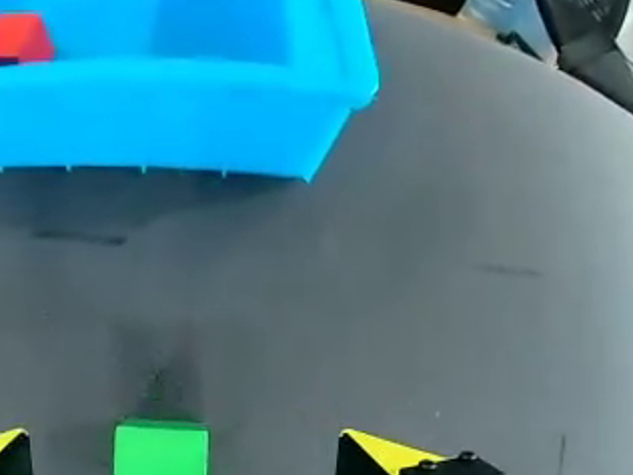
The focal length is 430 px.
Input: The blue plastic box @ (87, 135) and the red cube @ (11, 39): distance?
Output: Roughly 7.4 centimetres in a straight line.
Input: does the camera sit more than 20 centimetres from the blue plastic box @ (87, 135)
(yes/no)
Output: No.
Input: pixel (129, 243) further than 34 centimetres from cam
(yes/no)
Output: No.
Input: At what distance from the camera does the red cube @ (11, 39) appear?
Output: I'd estimate 14.1 centimetres.
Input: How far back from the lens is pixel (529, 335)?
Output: 19.4 centimetres, roughly.
